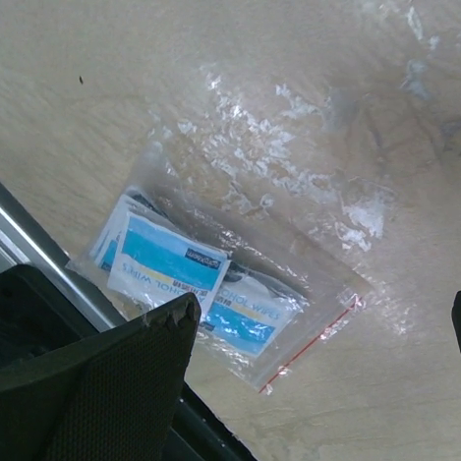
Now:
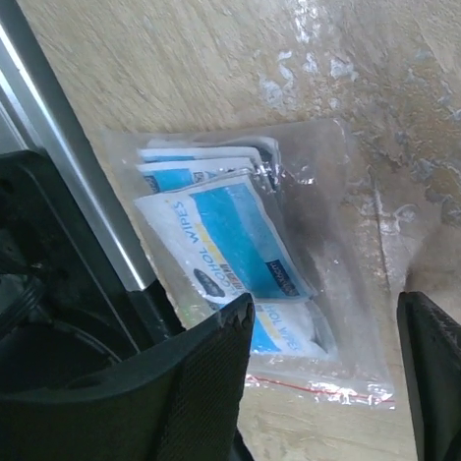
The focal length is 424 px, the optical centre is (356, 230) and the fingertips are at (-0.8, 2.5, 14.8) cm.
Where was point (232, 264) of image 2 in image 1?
[178, 277]
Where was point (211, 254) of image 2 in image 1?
[162, 280]
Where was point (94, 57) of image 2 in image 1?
[43, 183]
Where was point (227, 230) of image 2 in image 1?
[151, 254]
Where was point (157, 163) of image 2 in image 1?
[102, 248]
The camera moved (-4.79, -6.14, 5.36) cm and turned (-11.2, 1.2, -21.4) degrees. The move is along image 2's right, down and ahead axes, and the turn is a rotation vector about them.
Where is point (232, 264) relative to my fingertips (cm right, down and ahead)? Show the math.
Match in image 1: (178, 277)
Lens distortion: small
Without the rotation = (178, 277) rotated by (11.2, -1.2, 21.4) degrees = (176, 124)
Shift in y = 124 - 264 = -140 px
Pixels from centre = 124 - 230 = -106 px
Depth = (focal length * move down - pixels from centre * move ahead) / shift = (424 * (-6.14) - (-106) * 5.36) / (-140) = (-2603.36 - (-568.16)) / (-140) = -2035.2 / (-140) = 14.5 cm
Right of the camera = (x - centre x) * depth / focal length = (232 - 356) * 14.5 / 424 = -4.2 cm
Down from the camera = (y - centre y) * depth / focal length = (264 - 230) * 14.5 / 424 = 1.2 cm
From the fingertips = (right, down, depth) - fingertips = (-4.2, 1.2, 14.5) - (-0.8, 2.5, 14.8) = (-3.4, -1.3, -0.3) cm
Is that point where the fingertips would close? maybe
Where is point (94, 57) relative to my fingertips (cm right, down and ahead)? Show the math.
Match in image 1: (43, 183)
Lens distortion: small
Without the rotation = (43, 183) rotated by (11.2, -1.2, 21.4) degrees = (65, -29)
Shift in y = -29 - 57 = -86 px
Pixels from centre = -29 - 230 = -259 px
Depth = (focal length * move down - pixels from centre * move ahead) / shift = (424 * (-6.14) - (-259) * 5.36) / (-86) = (-2603.36 - (-1388.24)) / (-86) = -1215.12 / (-86) = 14.1 cm
Right of the camera = (x - centre x) * depth / focal length = (94 - 356) * 14.1 / 424 = -8.7 cm
Down from the camera = (y - centre y) * depth / focal length = (57 - 230) * 14.1 / 424 = -5.8 cm
From the fingertips = (right, down, depth) - fingertips = (-8.7, -5.8, 14.1) - (-0.8, 2.5, 14.8) = (-7.9, -8.3, -0.7) cm
Is that point where the fingertips would close? no
